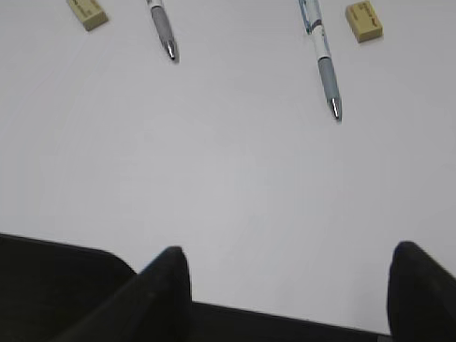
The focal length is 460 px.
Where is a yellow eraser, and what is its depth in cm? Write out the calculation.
Pixel: (361, 17)
Endpoints: (355, 3), (372, 38)
Apparent size = sqrt((372 - 355)**2 + (38 - 3)**2) = 39 px
Real size ~ 3.4 cm
Distance from the camera = focal length * real size / apparent size = 460 * 3.4 / 39 = 40.1 cm
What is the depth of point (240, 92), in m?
0.37
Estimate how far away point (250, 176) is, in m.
0.34
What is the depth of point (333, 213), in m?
0.33
